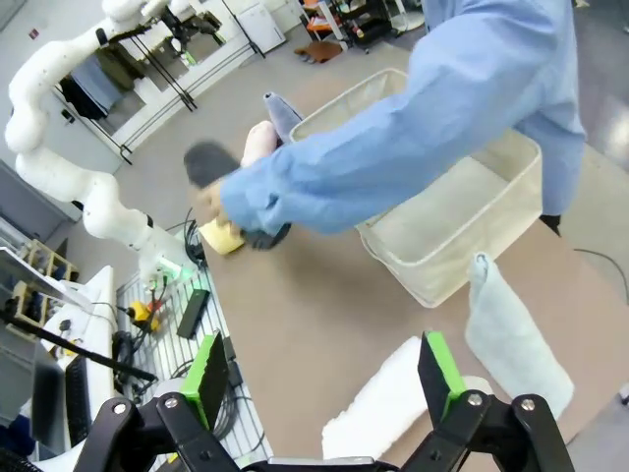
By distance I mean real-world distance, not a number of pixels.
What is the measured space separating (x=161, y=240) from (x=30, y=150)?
0.495 meters

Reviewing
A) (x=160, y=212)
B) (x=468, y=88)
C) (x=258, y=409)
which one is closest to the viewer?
(x=468, y=88)

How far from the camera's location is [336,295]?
63.9cm

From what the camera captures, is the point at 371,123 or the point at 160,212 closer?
the point at 371,123

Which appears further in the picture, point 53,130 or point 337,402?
point 53,130

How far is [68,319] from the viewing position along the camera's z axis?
115.3 centimetres

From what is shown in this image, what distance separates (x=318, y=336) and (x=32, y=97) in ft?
2.833

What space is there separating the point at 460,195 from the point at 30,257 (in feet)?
13.232

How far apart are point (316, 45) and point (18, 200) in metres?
4.165

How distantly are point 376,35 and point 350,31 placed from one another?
0.800 ft

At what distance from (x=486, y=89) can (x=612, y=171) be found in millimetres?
1660

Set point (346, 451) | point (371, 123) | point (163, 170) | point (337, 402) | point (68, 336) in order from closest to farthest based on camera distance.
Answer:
point (371, 123) → point (346, 451) → point (337, 402) → point (68, 336) → point (163, 170)

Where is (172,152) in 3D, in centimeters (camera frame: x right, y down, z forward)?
(-152.5, -98.2, 352.6)

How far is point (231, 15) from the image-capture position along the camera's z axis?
3.557 metres

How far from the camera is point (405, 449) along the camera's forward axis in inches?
17.52

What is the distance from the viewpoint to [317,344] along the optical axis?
1.980ft

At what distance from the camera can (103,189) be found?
2.841ft

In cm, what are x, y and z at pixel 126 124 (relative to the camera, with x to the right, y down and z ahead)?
(-248.2, -158.2, 405.5)

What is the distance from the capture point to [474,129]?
348 millimetres

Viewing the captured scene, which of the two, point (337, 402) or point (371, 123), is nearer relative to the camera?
point (371, 123)

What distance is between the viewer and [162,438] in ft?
0.295

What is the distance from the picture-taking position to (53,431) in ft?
2.403

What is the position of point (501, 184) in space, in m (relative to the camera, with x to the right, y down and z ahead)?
(0.345, -0.112, 0.593)
